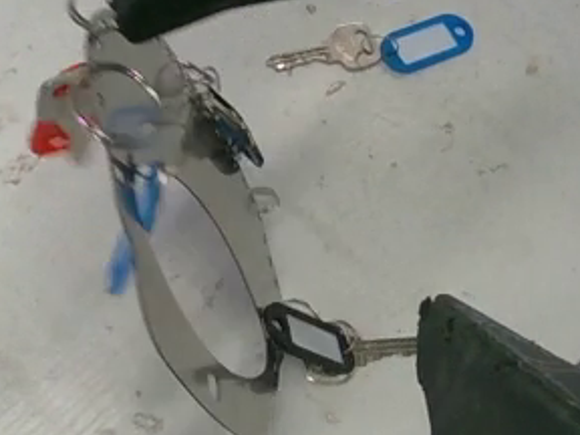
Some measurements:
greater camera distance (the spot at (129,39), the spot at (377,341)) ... The spot at (377,341).
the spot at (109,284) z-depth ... 354 mm.
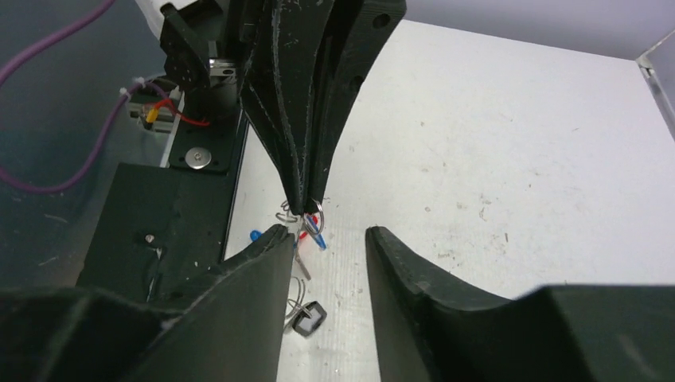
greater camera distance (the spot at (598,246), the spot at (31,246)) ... The spot at (598,246).
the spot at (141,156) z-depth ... 413 mm.
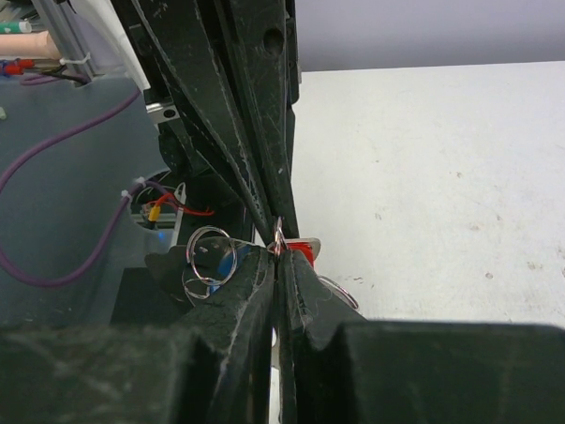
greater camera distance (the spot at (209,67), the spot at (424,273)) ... The spot at (424,273).
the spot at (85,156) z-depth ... 553 mm.
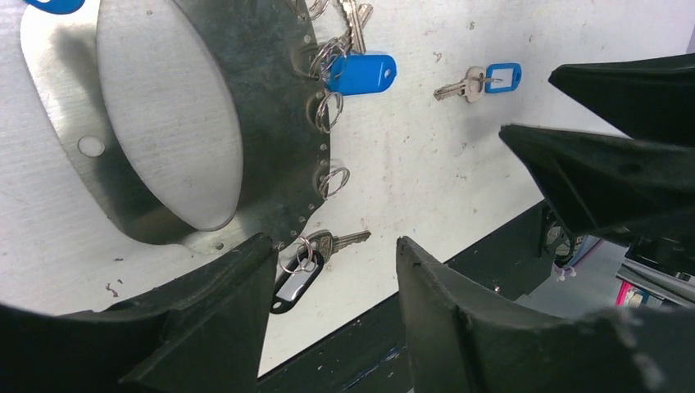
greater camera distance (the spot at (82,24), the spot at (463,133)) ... The spot at (463,133).
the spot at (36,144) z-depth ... 133 mm.
